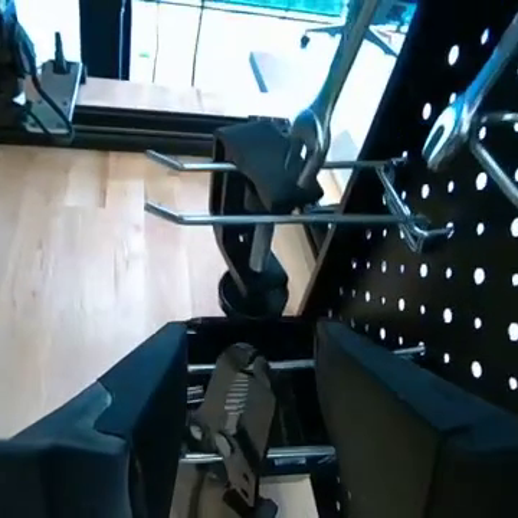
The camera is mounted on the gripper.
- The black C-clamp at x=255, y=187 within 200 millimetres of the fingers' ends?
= Yes.
